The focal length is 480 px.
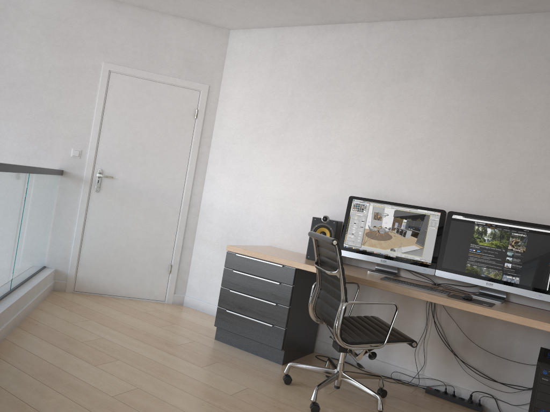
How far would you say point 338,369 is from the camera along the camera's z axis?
296cm

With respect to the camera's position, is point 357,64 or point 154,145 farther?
point 154,145

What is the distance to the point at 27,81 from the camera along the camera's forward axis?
4211 mm

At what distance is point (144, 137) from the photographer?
446cm

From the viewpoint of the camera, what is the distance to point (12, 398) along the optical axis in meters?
2.29

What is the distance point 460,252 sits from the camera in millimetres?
3226

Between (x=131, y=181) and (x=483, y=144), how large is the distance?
302 cm

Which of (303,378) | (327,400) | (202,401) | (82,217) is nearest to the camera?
(202,401)

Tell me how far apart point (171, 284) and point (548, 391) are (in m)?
3.19

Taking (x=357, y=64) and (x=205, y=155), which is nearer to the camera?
(x=357, y=64)

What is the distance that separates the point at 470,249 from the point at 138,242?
9.54ft

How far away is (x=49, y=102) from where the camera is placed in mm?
4260

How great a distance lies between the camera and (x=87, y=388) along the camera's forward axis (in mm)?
2528

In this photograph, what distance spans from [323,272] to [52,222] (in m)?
2.73

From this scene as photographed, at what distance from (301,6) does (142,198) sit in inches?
87.5

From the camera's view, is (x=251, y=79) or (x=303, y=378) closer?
(x=303, y=378)

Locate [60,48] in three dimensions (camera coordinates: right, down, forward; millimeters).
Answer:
(-1920, -1415, 4261)

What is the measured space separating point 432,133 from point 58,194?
3.26 meters

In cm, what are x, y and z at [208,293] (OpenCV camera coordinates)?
(-62, 82, 448)

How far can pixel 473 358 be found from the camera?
10.7ft

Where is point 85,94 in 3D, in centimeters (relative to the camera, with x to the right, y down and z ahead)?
(-172, -102, 433)

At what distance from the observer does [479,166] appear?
3.33m

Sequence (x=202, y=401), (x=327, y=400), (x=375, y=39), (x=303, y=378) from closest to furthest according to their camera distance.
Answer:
(x=202, y=401) < (x=327, y=400) < (x=303, y=378) < (x=375, y=39)
